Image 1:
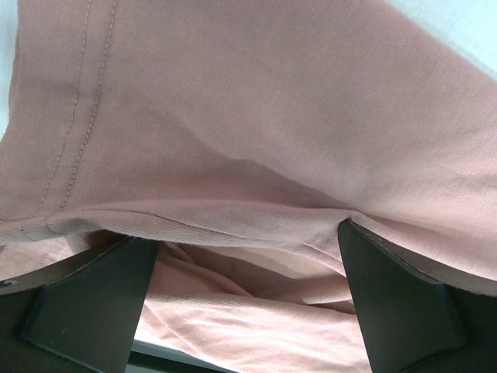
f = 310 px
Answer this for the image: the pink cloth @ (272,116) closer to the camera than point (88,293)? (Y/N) N
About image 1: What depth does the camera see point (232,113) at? 115 mm
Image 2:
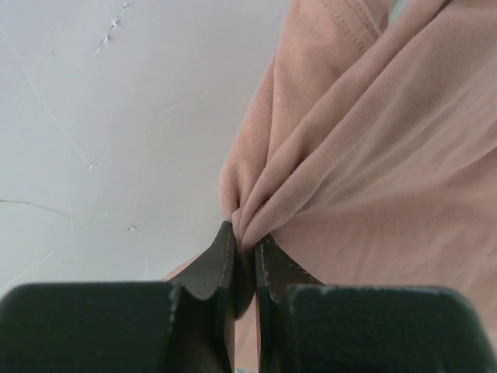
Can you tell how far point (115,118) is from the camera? 248 mm
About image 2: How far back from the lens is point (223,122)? 317 mm
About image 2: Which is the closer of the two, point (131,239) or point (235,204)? Point (235,204)
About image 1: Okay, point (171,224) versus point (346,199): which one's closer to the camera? Point (171,224)
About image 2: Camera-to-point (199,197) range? 357 mm
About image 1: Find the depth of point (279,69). 106 mm
